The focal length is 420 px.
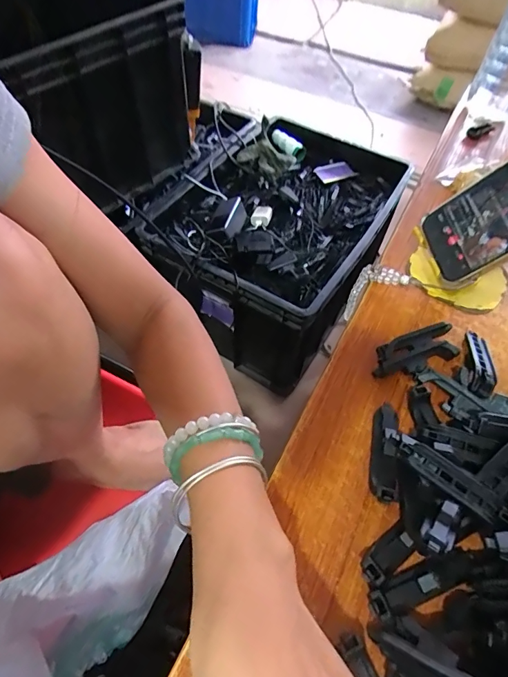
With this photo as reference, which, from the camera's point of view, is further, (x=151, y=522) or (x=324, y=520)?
(x=151, y=522)

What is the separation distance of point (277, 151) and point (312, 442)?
962 mm

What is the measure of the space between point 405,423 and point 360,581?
117mm

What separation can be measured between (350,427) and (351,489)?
4.6cm

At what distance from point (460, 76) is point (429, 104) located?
0.473 ft

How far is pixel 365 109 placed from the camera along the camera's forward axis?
180.0cm

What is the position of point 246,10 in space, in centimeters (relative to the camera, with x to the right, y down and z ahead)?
(-3.7, -169.1, 215.0)

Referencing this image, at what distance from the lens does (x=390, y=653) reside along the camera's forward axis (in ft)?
0.751

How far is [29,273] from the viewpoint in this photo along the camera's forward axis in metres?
0.185

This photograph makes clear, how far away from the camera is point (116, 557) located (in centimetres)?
37.0

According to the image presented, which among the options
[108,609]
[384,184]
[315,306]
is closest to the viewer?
[108,609]

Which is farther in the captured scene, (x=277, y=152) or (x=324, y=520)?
(x=277, y=152)

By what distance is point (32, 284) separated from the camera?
186 millimetres

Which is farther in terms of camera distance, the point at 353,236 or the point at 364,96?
the point at 364,96

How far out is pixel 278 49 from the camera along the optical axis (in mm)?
2301

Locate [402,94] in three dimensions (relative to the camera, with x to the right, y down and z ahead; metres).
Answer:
(0.674, -1.106, 1.892)

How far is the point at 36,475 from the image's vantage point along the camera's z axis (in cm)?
38.4

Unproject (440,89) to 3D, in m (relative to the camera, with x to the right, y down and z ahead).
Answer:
(0.788, -1.053, 1.762)

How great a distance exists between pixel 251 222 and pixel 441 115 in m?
1.344

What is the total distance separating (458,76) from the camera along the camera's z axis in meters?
1.773

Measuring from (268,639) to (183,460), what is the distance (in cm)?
10.1

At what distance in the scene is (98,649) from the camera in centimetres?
46.0

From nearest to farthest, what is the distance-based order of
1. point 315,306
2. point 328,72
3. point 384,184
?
point 315,306 < point 384,184 < point 328,72
